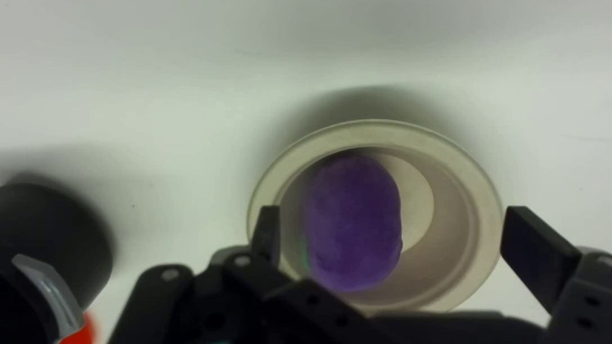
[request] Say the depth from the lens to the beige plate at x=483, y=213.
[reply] Depth: 237 millimetres.
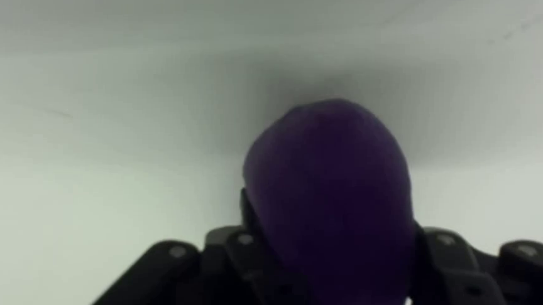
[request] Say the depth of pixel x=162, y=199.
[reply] Depth: 197 millimetres.
